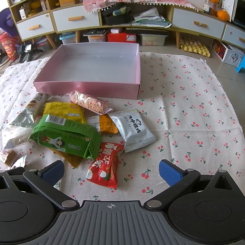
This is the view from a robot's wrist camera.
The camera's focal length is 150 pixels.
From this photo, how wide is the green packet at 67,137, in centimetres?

5.0 centimetres

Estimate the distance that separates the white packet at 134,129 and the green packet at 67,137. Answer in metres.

0.114 metres

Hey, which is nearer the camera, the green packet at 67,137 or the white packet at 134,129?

the green packet

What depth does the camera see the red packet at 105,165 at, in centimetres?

21.3 centimetres

